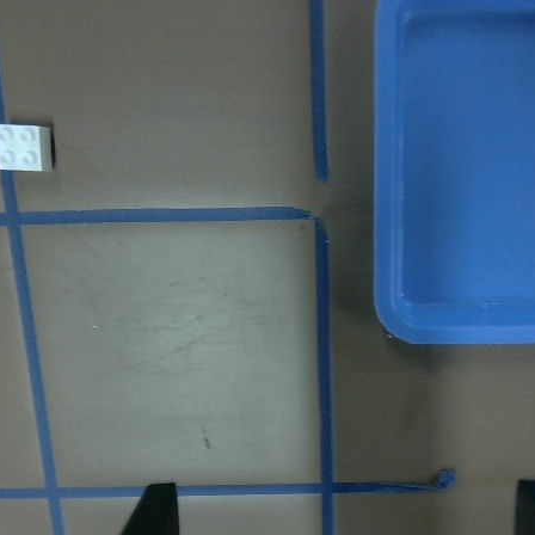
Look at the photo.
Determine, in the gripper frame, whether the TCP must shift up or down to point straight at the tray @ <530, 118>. It's up in the gripper's frame.
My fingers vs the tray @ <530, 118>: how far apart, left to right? Best guess: 14.6 cm right.
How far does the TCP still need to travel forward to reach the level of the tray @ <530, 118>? Close to 24.7 cm.
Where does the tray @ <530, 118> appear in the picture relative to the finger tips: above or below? In the picture, the tray @ <530, 118> is above the finger tips.
